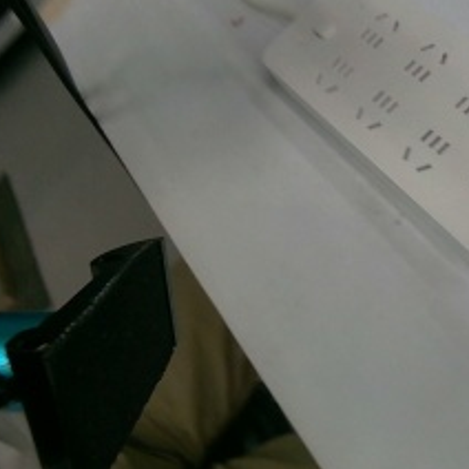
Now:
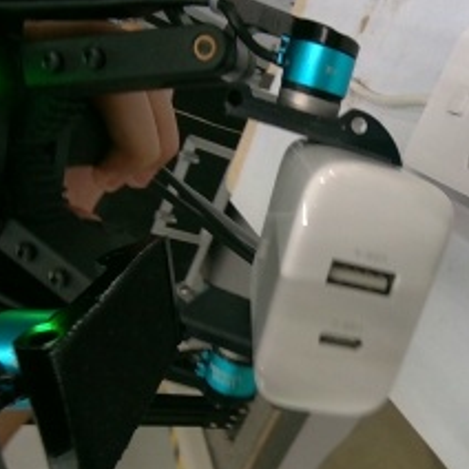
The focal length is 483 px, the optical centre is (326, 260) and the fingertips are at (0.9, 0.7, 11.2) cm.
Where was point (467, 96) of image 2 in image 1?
[333, 26]
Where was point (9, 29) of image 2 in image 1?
out of view
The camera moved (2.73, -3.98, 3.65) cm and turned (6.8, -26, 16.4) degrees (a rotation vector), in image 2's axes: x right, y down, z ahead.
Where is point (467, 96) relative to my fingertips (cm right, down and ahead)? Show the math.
In image 1: (333, 26)
Lens distortion: small
With the camera's turn undone = (333, 26) rotated by (-6.8, 26, -16.4) degrees = (496, 53)
Disparity in y = 53 - 96 = -43 px
Pixels from centre = 53 - 260 = -207 px
Depth = (focal length × move down - pixels from centre × move ahead) / disparity = (483 × (-3.98) - (-207) × 3.65) / (-43) = (-1922.34 - (-755.55)) / (-43) = -1166.79 / (-43) = 27.1 cm
Right of the camera = (x - centre x) × depth / focal length = (467 - 326) × 27.1 / 483 = 7.9 cm
Down from the camera = (y - centre y) × depth / focal length = (96 - 260) × 27.1 / 483 = -9.2 cm
From the fingertips = (right, down, depth) - fingertips = (7.9, -9.2, 27.1) - (0.9, 0.7, 11.2) = (7.0, -9.9, 15.9) cm
Between the fingers? no
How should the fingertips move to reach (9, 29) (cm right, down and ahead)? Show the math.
In image 1: out of view, so can't triangulate
Depth by eye ≈ 9.4 cm
Right of the camera = (x - centre x) × depth / focal length = (9 - 326) × 9.4 / 483 = -6.2 cm
Down from the camera = (y - centre y) × depth / focal length = (29 - 260) × 9.4 / 483 = -4.5 cm
From the fingertips = (right, down, depth) - fingertips = (-6.2, -4.5, 9.4) - (0.9, 0.7, 11.2) = (-7.1, -5.2, -1.8) cm
Between the fingers? no
